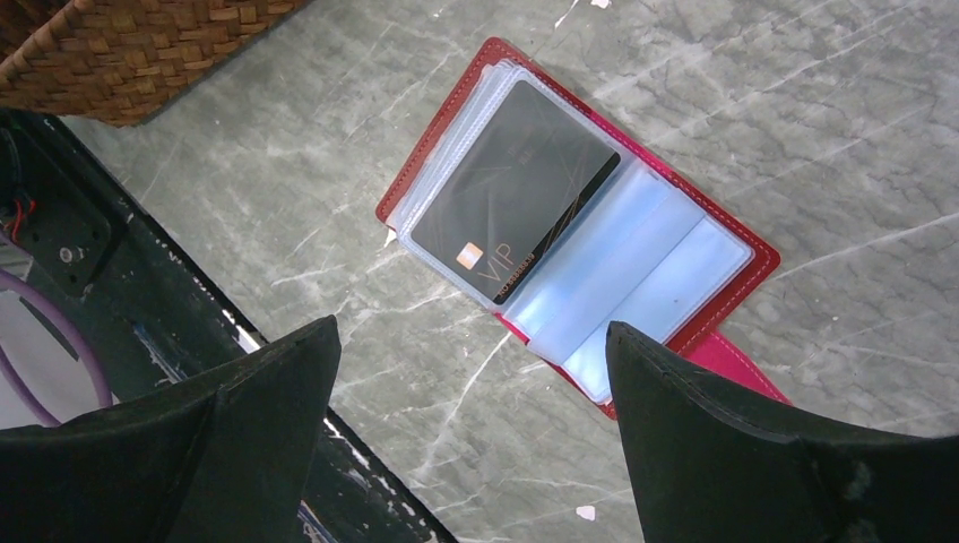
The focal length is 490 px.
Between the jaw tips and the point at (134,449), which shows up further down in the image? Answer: the point at (134,449)
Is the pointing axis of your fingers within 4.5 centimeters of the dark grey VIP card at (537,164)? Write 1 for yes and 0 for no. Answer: 1
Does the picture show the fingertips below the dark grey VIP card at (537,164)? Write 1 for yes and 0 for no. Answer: 1
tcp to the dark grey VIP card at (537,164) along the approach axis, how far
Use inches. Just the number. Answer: 3.4
